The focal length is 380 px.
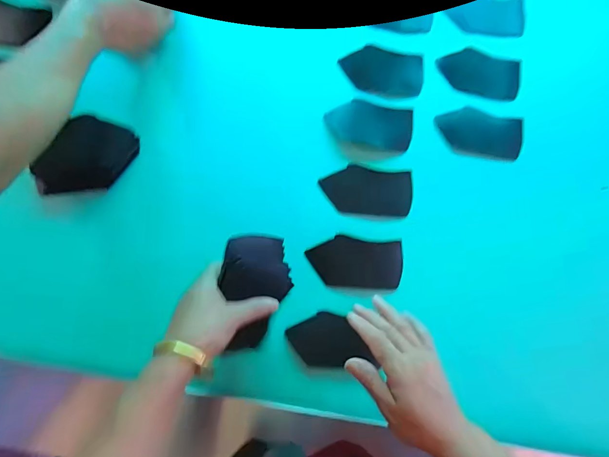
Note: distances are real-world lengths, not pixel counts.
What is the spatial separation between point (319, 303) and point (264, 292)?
0.340 feet

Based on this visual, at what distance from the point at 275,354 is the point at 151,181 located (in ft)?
1.01

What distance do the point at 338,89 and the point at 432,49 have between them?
165 mm

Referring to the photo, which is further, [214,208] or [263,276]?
[214,208]

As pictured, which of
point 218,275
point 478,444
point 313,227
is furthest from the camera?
point 313,227

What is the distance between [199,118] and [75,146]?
0.17 metres

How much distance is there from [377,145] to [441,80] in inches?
5.84

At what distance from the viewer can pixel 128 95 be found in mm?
577

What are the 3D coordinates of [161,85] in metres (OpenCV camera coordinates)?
(-0.215, -0.216, 0.595)

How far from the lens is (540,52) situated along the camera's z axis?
55.2 cm

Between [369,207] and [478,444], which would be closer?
[478,444]

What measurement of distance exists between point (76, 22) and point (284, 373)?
48.5 centimetres

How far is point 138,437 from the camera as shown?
0.32 metres

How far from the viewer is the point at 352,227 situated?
52.5cm

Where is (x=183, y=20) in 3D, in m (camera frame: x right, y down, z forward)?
(-0.187, -0.324, 0.609)

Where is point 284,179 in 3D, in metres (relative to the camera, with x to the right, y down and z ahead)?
(-0.028, -0.072, 0.566)

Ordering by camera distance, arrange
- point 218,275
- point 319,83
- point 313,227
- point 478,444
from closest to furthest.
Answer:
point 478,444 → point 218,275 → point 313,227 → point 319,83

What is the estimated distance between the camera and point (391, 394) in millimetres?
357

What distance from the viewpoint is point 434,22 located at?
0.59 m

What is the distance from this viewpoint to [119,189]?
0.57m

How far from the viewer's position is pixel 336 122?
0.56 m

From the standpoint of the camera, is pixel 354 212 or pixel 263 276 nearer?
pixel 263 276

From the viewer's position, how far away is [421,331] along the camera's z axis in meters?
0.41
